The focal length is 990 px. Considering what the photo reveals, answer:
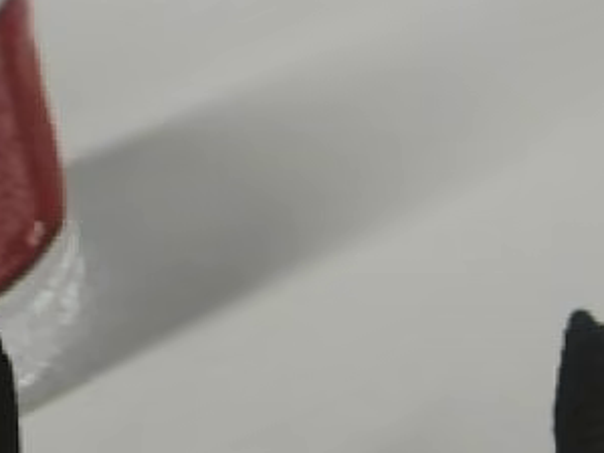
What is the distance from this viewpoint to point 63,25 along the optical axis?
29.9 cm

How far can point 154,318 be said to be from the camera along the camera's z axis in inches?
8.67

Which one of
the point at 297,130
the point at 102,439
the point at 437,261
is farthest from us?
the point at 297,130

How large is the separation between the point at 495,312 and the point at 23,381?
103 millimetres

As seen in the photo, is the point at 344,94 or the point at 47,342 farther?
the point at 344,94

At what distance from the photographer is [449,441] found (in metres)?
0.20

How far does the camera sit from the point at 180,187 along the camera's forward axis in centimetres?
24.9

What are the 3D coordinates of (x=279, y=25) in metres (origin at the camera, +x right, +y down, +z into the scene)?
(-0.007, -0.061, 0.299)

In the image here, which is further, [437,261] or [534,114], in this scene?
[534,114]

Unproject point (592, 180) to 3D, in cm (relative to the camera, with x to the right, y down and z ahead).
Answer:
(7.3, -1.2, 25.1)

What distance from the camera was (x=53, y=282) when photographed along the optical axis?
8.35 inches

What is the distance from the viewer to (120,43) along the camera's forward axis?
0.29 metres

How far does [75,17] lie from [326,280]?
0.13 m

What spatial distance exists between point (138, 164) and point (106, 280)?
3.9 centimetres

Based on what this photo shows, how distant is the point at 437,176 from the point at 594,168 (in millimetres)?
40

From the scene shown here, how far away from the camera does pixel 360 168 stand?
0.25 m

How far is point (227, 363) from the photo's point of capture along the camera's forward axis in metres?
0.21

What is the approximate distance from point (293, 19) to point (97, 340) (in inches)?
5.09

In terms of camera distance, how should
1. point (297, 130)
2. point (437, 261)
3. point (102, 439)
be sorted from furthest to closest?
point (297, 130)
point (437, 261)
point (102, 439)

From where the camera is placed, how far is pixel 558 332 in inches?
8.56

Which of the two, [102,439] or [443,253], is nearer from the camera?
[102,439]

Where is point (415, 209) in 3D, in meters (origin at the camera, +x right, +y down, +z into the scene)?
(0.028, -0.004, 0.244)

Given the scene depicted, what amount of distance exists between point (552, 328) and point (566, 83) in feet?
0.29
